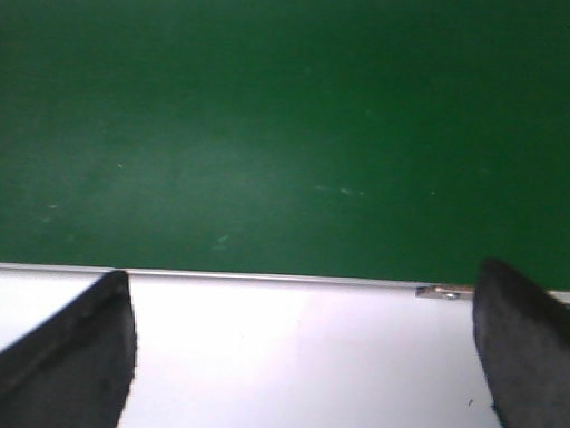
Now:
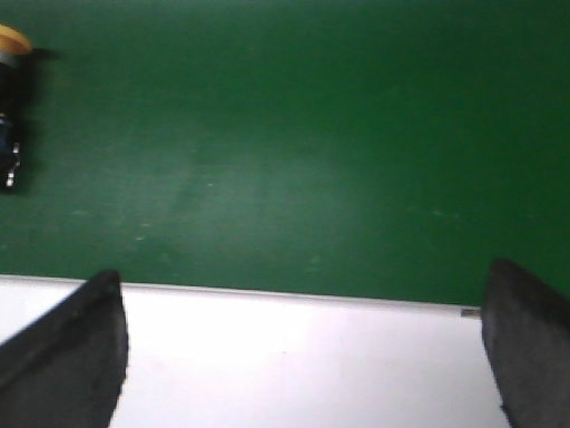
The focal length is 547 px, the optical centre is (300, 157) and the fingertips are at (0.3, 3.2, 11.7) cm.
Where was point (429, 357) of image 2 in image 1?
[385, 338]
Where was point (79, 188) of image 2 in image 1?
out of view
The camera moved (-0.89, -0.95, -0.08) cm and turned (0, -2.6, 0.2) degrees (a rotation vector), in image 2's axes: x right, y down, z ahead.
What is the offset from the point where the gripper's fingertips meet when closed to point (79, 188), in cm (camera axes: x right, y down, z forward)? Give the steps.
Match in image 1: out of view, so can't triangulate
Depth by eye ≈ 26.9 cm
Right of the camera = (x − centre x) × depth ÷ focal length = (79 − 300) × 26.9 ÷ 547 = -10.9 cm
Down from the camera = (y − centre y) × depth ÷ focal length = (188 − 157) × 26.9 ÷ 547 = 1.5 cm
Offset = (right, down, depth) − fingertips = (-10.9, 1.5, 26.9) − (0.3, 3.2, 11.7) = (-11.2, -1.7, 15.2) cm
Between the fingers? no
